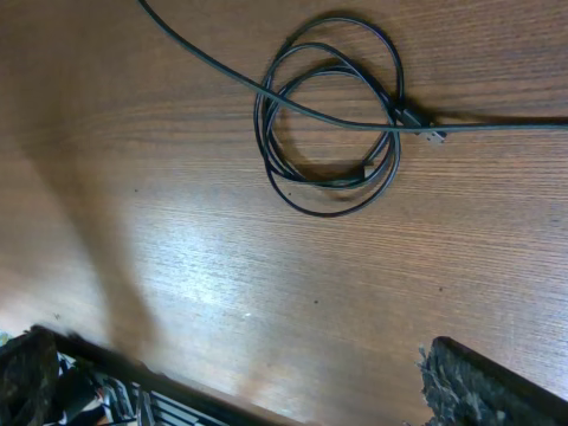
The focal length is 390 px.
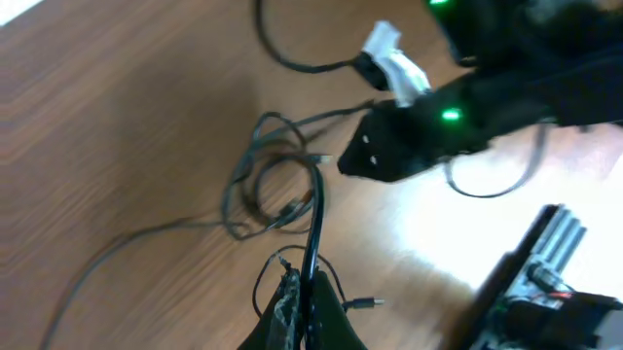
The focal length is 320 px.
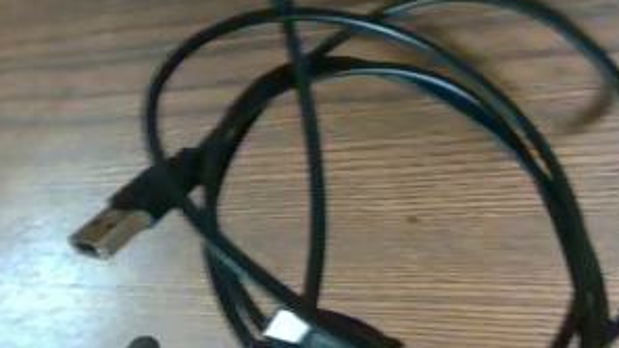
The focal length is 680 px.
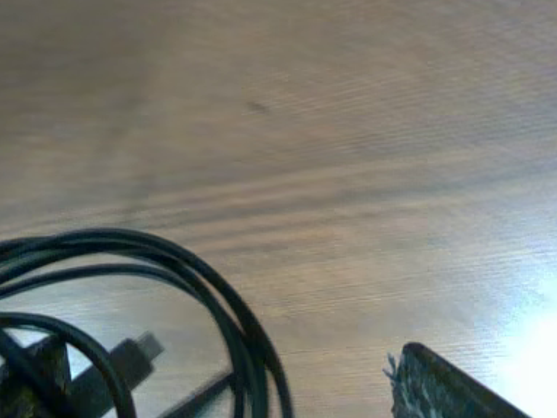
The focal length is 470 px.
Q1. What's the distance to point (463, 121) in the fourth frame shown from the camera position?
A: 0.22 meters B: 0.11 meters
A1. A

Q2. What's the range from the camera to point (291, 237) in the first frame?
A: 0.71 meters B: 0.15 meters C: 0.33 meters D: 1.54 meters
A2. C

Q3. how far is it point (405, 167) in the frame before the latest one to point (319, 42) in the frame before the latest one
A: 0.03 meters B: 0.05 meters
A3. B

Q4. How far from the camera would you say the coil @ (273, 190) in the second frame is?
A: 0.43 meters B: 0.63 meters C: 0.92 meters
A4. A

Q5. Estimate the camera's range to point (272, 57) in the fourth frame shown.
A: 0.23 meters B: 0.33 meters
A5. A

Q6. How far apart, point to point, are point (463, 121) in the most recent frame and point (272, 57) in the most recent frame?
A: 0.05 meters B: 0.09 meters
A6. B

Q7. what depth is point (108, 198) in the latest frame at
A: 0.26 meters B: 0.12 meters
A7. A

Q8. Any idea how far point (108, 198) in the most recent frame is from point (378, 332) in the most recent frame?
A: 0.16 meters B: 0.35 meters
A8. A

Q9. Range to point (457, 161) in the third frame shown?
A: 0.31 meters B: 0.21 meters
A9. B

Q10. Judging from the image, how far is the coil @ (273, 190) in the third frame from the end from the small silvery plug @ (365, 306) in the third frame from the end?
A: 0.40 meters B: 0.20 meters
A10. B

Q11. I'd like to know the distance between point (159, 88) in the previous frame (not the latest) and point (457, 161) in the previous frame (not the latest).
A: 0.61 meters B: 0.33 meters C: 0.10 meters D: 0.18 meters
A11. C

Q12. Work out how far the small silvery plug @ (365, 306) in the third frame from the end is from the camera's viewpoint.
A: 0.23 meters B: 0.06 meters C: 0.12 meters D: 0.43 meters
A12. D

